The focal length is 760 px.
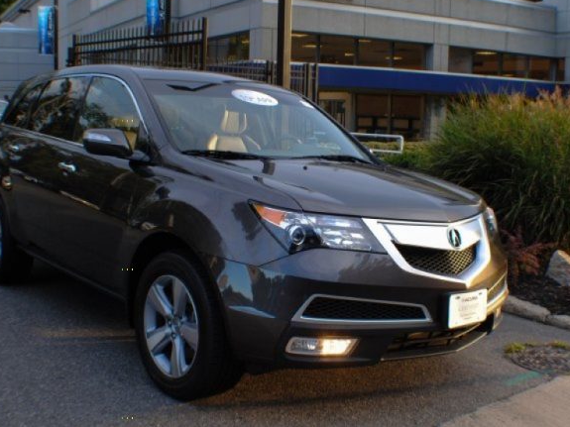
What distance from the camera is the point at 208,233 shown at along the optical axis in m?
3.83

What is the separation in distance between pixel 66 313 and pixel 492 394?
10.2 ft

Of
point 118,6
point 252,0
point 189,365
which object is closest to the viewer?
point 189,365

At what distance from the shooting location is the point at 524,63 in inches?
1440

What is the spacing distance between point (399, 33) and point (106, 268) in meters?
29.1

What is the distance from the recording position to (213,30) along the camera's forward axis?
106 feet

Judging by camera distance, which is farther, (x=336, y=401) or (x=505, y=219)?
(x=505, y=219)

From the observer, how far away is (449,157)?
820 cm

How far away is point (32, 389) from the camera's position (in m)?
4.20

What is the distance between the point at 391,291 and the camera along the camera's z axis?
11.8 feet

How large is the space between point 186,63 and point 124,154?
28.8 feet

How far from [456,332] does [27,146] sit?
3.71m

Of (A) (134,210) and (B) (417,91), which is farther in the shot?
(B) (417,91)

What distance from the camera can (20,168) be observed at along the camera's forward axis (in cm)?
594

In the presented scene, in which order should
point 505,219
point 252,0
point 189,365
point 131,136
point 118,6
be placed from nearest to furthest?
point 189,365, point 131,136, point 505,219, point 252,0, point 118,6

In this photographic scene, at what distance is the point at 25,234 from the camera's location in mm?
5871

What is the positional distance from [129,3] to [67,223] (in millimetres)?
33700

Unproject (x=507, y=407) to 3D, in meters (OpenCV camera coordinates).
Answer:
(1.24, 1.08, 4.17)

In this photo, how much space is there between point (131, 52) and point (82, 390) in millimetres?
12304

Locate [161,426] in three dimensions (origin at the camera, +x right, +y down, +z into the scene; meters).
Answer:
(-0.61, 1.05, 3.76)

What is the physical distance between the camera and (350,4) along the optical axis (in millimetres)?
30862

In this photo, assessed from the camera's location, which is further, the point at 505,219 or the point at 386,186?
the point at 505,219

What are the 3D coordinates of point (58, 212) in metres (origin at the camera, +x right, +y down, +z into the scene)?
(-1.55, -0.01, 5.28)
